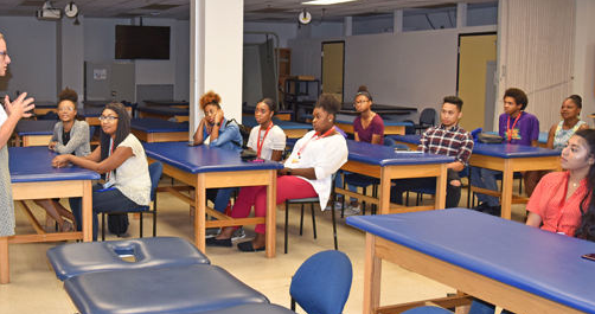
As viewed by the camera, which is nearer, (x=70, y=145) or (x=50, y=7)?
(x=70, y=145)

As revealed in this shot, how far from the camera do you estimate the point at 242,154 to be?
14.6 feet

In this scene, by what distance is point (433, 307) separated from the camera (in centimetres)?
160

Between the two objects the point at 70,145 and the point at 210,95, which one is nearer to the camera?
the point at 70,145

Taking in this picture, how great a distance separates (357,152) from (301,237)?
837mm

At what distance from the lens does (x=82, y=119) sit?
8702mm

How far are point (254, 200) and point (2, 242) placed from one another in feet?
5.83

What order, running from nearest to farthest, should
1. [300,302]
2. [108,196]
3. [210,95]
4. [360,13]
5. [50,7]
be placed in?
1. [300,302]
2. [108,196]
3. [210,95]
4. [50,7]
5. [360,13]

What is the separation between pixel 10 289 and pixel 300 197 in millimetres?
2040

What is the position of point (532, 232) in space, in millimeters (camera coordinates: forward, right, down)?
(2478, 925, 299)

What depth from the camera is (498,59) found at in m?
8.16

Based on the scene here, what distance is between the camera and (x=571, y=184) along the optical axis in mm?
2832

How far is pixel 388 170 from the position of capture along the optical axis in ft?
15.1

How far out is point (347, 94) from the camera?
13.3 m

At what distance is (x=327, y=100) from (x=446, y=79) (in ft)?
22.2

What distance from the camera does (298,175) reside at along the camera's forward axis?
4.59 metres

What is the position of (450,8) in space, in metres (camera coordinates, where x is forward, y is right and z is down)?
(11.15, 2.71, -2.62)

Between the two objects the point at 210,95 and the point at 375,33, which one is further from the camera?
the point at 375,33

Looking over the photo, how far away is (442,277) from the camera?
7.27ft

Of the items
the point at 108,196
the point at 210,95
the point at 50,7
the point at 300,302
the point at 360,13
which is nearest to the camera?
the point at 300,302

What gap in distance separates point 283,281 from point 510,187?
2330 mm

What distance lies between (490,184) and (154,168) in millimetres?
3111

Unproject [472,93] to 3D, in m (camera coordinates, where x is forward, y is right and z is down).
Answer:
(10.30, 2.85, -1.04)
